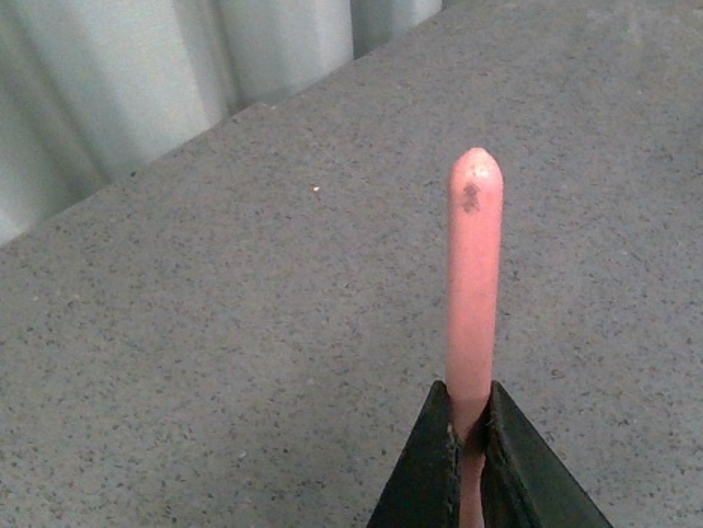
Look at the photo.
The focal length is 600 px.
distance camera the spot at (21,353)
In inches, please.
12.8 inches

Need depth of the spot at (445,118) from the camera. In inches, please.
16.5 inches

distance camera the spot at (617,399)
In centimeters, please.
28.9 centimeters

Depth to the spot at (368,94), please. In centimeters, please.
43.8 centimeters

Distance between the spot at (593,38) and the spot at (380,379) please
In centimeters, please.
34.3 centimeters

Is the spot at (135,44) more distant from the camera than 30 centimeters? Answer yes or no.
yes

